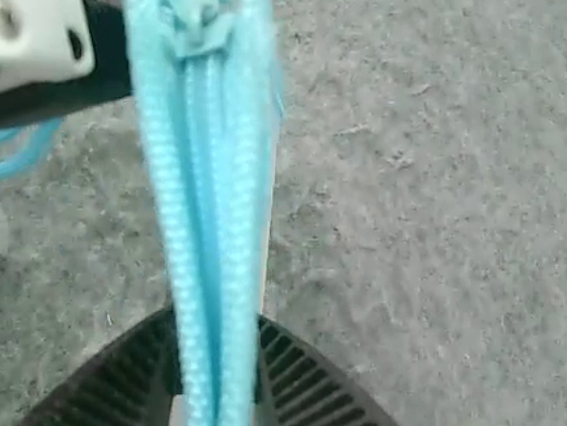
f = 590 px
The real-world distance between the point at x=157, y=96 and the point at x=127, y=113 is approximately 6.6 inches.
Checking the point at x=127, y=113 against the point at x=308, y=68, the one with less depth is the point at x=127, y=113.
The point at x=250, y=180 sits 4.6 inches from the camera.
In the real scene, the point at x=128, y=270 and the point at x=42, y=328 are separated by 1.6 inches, point to point.
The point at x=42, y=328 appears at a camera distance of 9.1 inches.
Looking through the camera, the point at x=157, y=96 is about 4.4 inches away.
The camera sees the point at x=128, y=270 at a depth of 9.9 inches.
